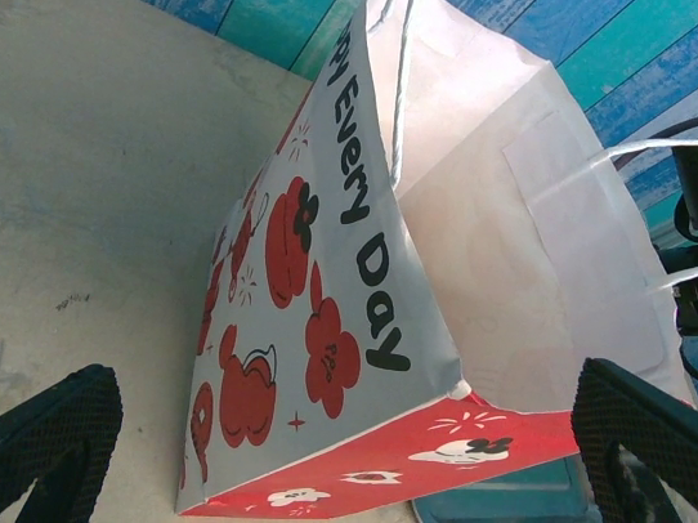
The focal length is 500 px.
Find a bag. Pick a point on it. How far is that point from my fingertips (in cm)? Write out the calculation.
Where the fingertips would meet: pixel (346, 389), depth: about 9.5 cm
Bag: pixel (397, 339), depth: about 14.3 cm
Forward = object depth - fingertip depth = 14.3 - 9.5 = 4.8 cm
Right of the fingertips: about 1.5 cm
Down from the fingertips: about 0.2 cm
Straight-line distance = sqrt(forward^2 + right^2 + down^2) = sqrt(4.8^2 + 1.5^2 + 0.2^2) = 5.0 cm
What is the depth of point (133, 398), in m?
0.323
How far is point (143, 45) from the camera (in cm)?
48.6
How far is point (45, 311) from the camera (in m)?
0.321
